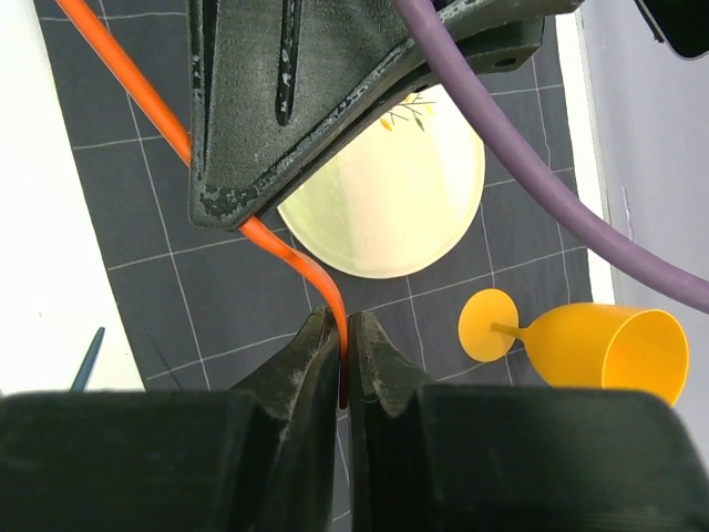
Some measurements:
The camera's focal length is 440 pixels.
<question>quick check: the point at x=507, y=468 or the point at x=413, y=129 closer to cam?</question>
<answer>The point at x=507, y=468 is nearer.</answer>
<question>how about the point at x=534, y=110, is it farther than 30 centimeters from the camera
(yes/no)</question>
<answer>Yes</answer>
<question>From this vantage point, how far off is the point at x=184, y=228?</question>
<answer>Its depth is about 33.3 centimeters.</answer>
